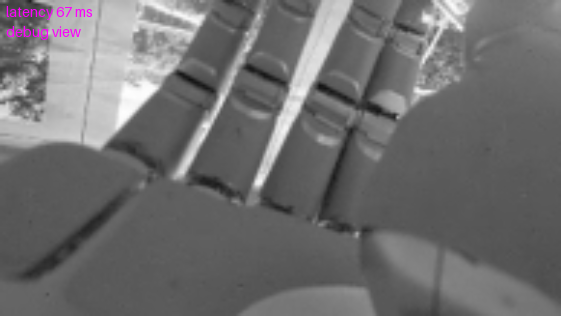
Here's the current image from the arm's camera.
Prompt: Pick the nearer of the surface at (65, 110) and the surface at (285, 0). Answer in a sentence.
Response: It's the surface at (285, 0).

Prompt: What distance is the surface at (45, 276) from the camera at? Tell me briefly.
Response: Approximately 6.2 centimetres.

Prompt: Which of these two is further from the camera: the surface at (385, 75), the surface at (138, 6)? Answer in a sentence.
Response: The surface at (138, 6) is more distant.

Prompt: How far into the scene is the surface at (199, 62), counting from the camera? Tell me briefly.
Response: Roughly 11.2 centimetres from the viewpoint.

